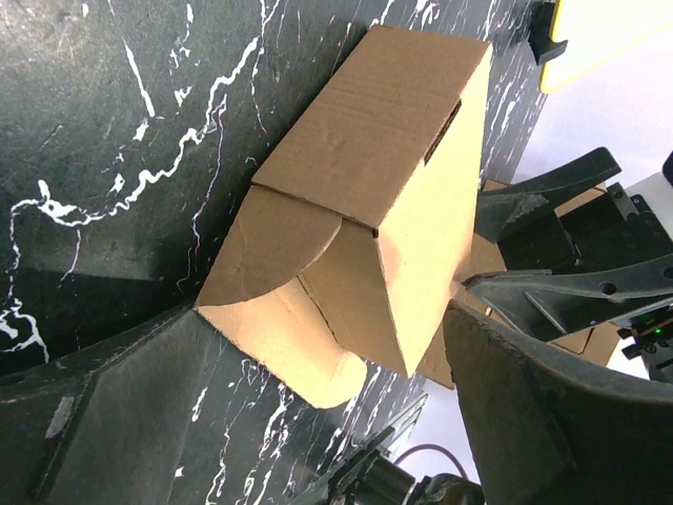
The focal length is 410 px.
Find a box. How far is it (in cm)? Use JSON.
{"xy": [340, 268], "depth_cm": 15.6}
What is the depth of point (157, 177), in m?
0.115
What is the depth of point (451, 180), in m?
0.168
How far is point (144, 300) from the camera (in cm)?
12.7
